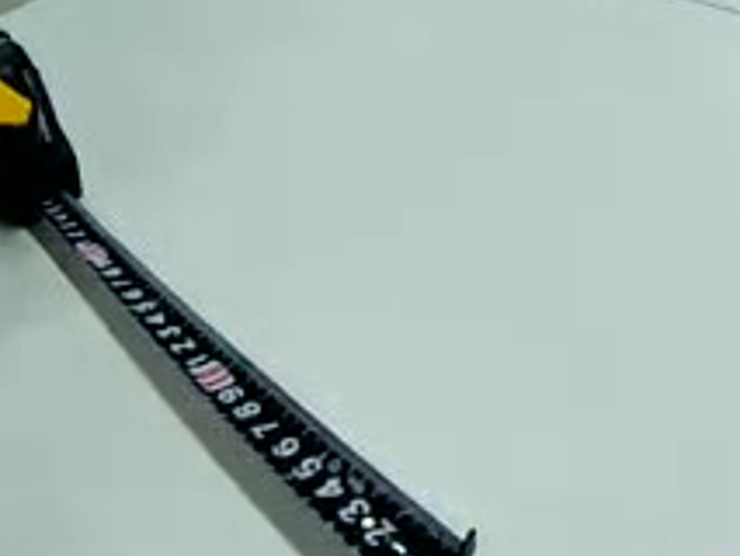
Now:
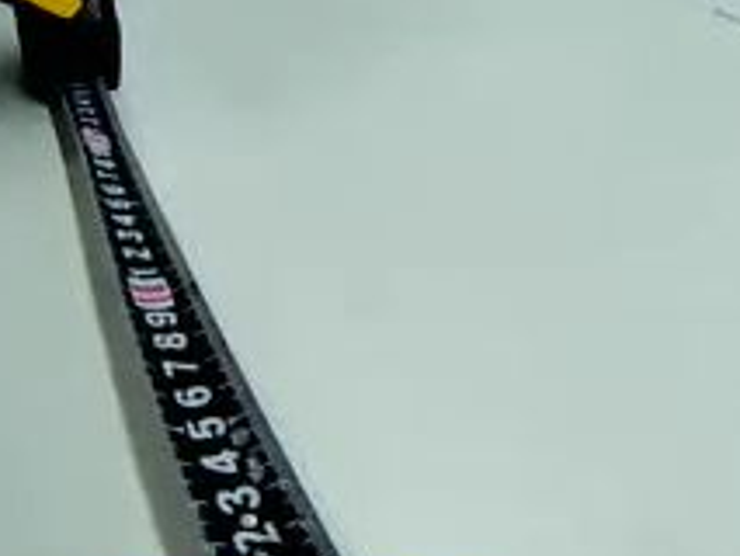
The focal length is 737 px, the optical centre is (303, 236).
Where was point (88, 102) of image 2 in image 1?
[66, 216]
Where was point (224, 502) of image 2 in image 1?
[345, 516]
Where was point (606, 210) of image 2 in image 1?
[528, 192]
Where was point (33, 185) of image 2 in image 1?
[48, 305]
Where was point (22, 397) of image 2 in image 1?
[141, 488]
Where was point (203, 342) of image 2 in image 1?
[273, 402]
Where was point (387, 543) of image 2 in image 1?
[465, 500]
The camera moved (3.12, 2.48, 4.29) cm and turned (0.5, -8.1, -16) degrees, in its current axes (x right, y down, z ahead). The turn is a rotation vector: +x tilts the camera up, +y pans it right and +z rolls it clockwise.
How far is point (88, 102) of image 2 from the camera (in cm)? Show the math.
Same point in image 1: (66, 216)
Lens distortion: too large to triangulate
Estimated depth ≈ 28.7 cm
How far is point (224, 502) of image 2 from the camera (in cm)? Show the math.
Same point in image 1: (345, 516)
Lens distortion: too large to triangulate
Estimated depth ≈ 13.4 cm
